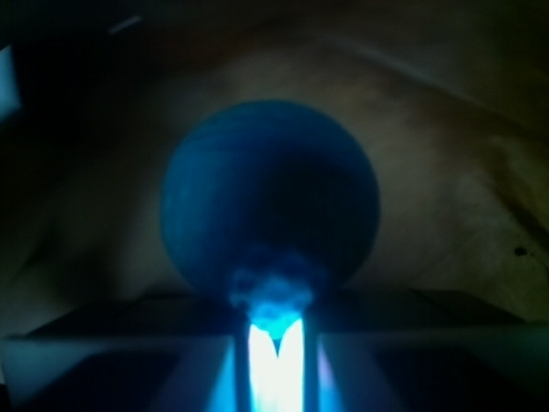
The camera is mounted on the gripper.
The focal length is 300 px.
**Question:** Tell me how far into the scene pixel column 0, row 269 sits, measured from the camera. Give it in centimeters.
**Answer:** 7cm

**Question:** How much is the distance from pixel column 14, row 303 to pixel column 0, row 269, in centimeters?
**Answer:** 1cm

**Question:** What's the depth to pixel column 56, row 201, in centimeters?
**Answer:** 7cm

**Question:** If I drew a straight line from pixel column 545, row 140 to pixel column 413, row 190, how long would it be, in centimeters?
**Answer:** 3cm

